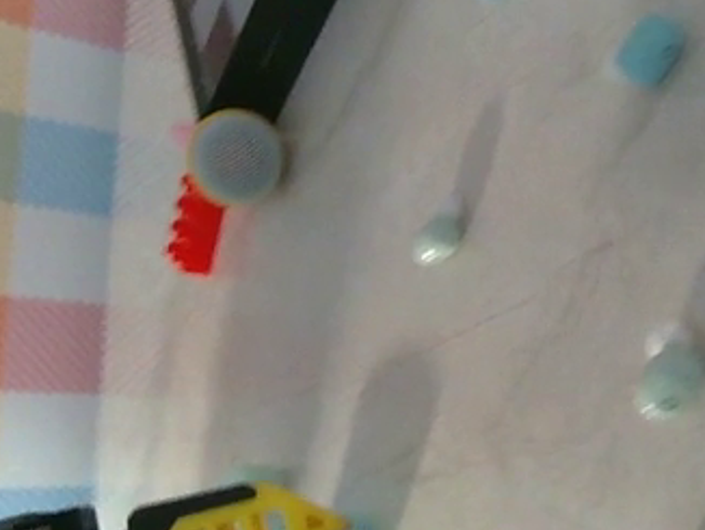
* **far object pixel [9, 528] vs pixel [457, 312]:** Pixel [457, 312].
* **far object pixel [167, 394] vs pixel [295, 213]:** Pixel [167, 394].
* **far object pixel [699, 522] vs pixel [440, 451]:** Pixel [440, 451].
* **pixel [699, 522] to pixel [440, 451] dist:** 0.127m.
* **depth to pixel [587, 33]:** 0.286m.
